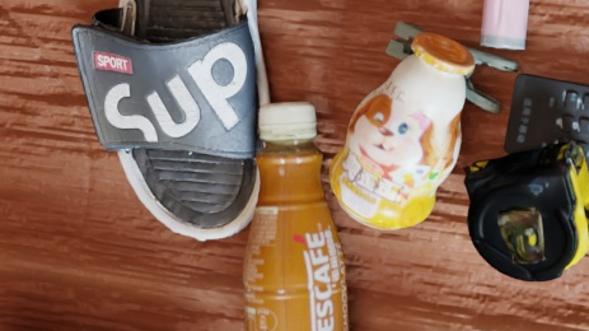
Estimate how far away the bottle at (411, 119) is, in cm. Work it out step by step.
Edges: (454, 40), (362, 225)
Physical span ≈ 11.3 cm
Apparent span = √((454 − 362)² + (225 − 40)²) = 207 px
Focal length ≈ 1170 px
Distance from the camera = focal length × physical span / apparent span = 1170 × 11.3 / 207 = 63.9 cm
